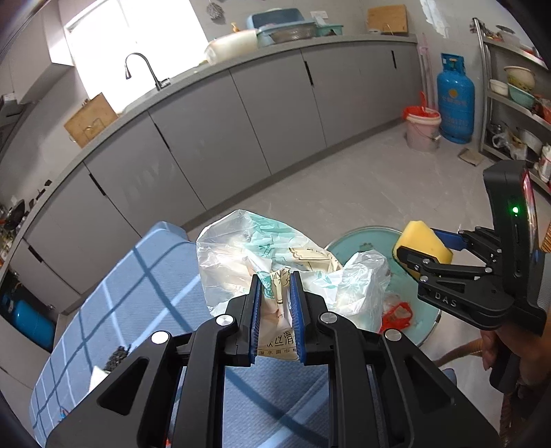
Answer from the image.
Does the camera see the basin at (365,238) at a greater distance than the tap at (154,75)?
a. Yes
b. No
b. No
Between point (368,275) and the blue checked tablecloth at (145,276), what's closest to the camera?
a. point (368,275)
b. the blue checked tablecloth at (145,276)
a. point (368,275)
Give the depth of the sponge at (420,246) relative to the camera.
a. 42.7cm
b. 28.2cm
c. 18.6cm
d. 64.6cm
c. 18.6cm
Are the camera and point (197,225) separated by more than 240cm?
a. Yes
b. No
b. No
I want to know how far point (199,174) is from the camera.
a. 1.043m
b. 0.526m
a. 1.043m
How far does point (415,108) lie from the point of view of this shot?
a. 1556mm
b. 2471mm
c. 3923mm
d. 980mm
d. 980mm
